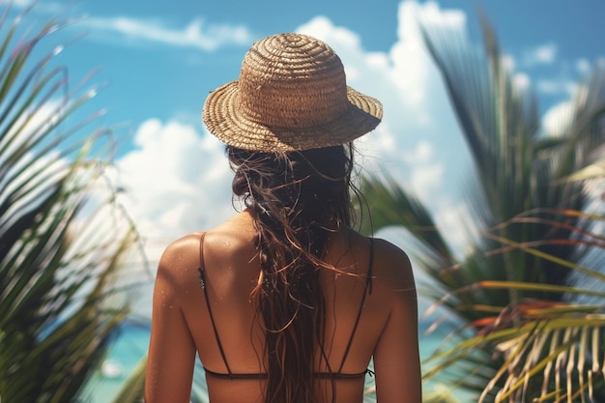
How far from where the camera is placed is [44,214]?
2094 mm

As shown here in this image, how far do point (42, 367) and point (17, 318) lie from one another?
0.52 ft

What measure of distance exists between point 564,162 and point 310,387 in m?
3.90

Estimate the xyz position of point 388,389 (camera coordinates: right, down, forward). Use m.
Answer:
(0.17, 0.38, 1.46)

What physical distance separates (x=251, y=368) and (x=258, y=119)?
495 mm

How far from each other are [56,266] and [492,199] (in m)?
3.38

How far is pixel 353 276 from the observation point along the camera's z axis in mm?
1382

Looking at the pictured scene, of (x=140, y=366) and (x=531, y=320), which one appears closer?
(x=140, y=366)

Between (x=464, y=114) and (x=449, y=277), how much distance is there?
1.11 meters

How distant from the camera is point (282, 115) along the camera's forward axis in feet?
4.78

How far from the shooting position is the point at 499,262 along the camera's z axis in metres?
4.70

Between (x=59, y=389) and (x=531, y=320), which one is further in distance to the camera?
(x=531, y=320)

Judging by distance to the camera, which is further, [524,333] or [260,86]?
[524,333]

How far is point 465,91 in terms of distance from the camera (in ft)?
16.3

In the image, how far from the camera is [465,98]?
495 cm

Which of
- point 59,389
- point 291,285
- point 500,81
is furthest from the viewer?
point 500,81

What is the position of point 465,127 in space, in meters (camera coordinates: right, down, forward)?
(1.10, -0.50, 4.90)

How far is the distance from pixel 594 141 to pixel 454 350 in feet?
9.09

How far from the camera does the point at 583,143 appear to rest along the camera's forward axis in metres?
4.94

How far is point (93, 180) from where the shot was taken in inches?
83.1

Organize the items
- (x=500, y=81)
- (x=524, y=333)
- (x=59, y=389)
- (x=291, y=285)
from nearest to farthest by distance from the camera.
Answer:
(x=291, y=285) → (x=59, y=389) → (x=524, y=333) → (x=500, y=81)

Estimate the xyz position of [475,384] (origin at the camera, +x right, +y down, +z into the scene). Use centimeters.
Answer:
(109, 116, 459)

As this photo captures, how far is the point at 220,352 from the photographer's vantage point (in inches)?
54.4
